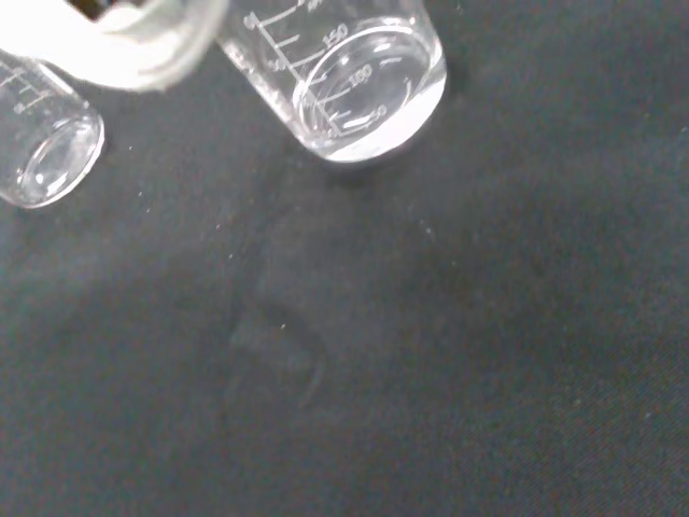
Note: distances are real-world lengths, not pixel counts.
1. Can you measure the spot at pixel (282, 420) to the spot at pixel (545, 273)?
Estimated: 9.0 cm.
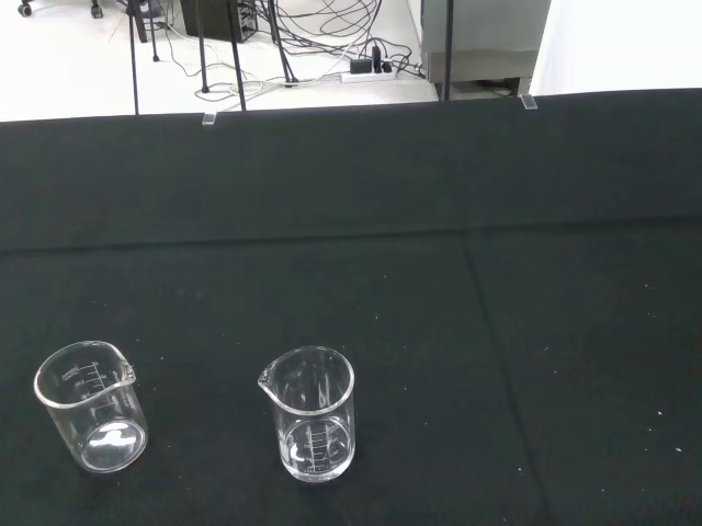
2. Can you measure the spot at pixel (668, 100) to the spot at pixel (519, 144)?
Estimated: 27.9 cm.
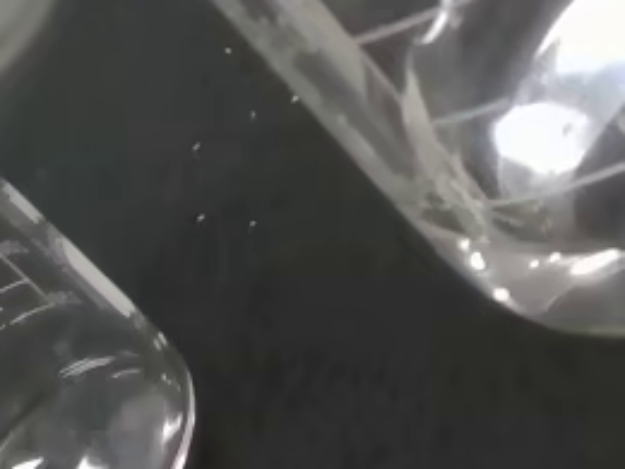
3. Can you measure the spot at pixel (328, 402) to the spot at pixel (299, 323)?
Estimated: 2.3 cm.
